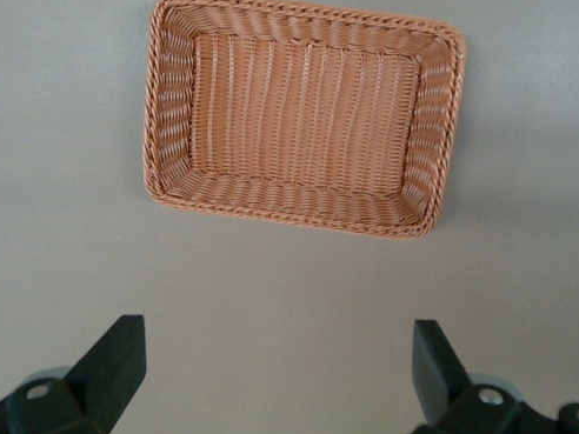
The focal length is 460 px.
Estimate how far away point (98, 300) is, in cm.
63.0
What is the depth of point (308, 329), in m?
0.625
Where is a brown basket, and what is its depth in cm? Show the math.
Pixel: (295, 113)
Edge pixels: (147, 93), (452, 134)
Apparent size = sqrt((452 - 147)^2 + (134 - 93)^2) = 308 px
True size: about 34.2 cm
Distance = focal length * true size / apparent size = 460 * 34.2 / 308 = 51.1 cm
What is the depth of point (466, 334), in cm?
61.6
